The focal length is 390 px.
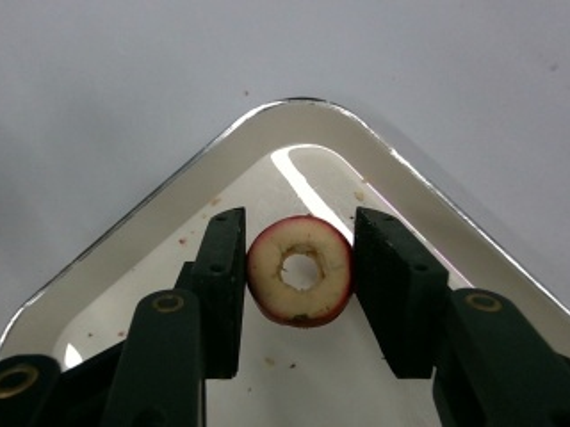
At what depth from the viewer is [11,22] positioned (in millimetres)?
183

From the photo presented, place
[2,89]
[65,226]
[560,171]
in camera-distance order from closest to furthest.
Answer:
[560,171] < [65,226] < [2,89]

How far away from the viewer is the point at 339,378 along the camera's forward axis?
12.0cm

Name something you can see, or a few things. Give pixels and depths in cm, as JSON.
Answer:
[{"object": "tray", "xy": [184, 187], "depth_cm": 13.1}]

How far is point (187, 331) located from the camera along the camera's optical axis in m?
0.06

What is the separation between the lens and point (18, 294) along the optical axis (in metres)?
0.15

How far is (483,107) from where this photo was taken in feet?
0.45

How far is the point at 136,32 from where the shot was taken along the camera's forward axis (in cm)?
16.9

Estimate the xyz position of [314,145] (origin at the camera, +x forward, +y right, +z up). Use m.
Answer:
(0.139, 0.010, 0.025)

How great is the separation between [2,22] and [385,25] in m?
0.18

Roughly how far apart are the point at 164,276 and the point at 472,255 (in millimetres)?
100

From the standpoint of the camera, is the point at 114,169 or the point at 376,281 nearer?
the point at 376,281

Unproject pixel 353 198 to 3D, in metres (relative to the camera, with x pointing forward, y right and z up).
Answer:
(0.133, 0.023, 0.005)

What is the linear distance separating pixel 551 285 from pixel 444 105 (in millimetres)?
68

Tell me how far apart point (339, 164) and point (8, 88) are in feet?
0.52

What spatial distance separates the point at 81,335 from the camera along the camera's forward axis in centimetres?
13.5

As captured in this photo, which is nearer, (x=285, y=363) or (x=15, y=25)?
(x=285, y=363)

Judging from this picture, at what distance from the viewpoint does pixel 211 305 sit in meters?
0.07
